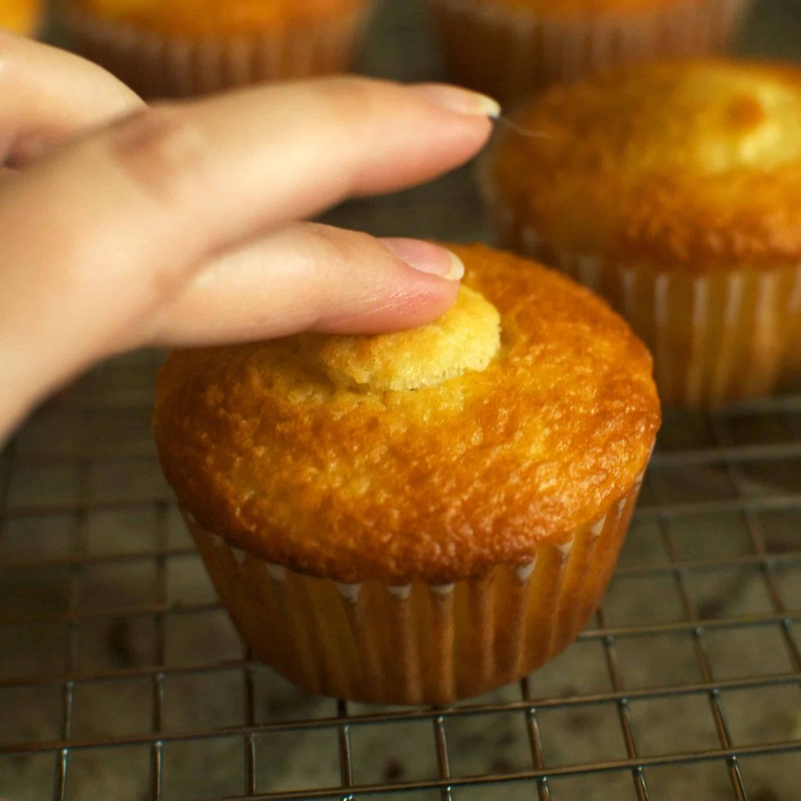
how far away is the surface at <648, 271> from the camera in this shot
Looks like 272 mm.

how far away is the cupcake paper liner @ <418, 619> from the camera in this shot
Looks like 215 mm.

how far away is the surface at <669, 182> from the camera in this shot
Looks like 274 mm.

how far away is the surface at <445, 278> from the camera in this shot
Looks like 212 mm.

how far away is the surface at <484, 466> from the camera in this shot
Looks like 209 mm.

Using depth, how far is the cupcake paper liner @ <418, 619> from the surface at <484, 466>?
About 24 mm.

